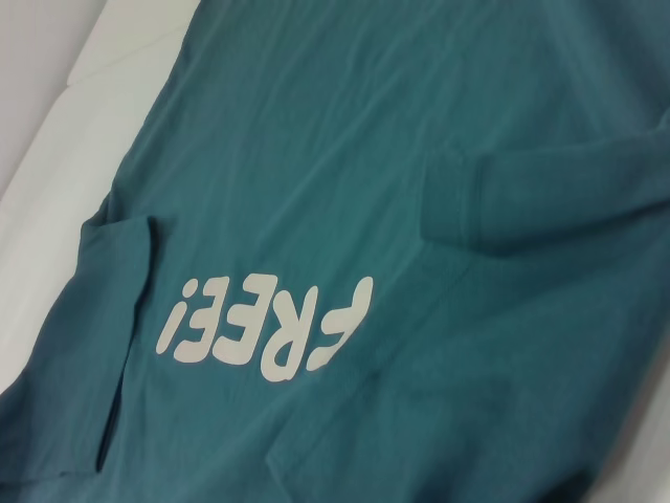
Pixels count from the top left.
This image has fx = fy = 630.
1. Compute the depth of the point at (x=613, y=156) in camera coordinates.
about 23.6 cm
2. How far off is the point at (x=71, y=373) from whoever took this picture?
about 45.5 cm
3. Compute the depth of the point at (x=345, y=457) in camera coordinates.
about 25.9 cm
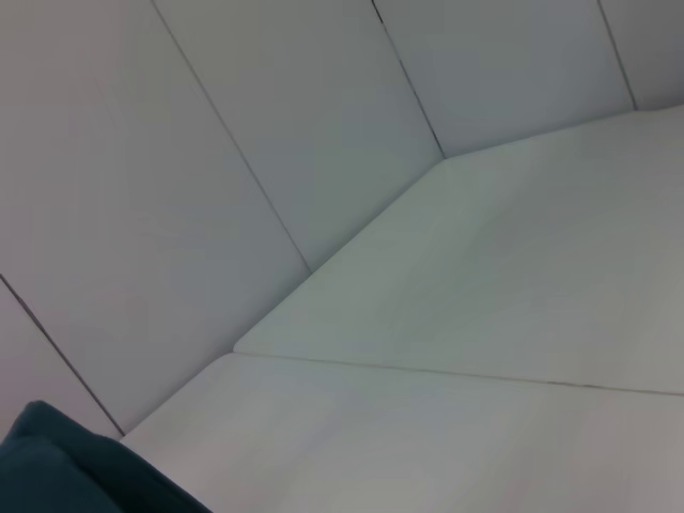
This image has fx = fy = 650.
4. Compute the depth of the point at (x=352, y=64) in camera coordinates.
about 113.9 cm
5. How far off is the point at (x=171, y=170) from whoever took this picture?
about 93.9 cm
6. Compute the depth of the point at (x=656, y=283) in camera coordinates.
about 56.4 cm
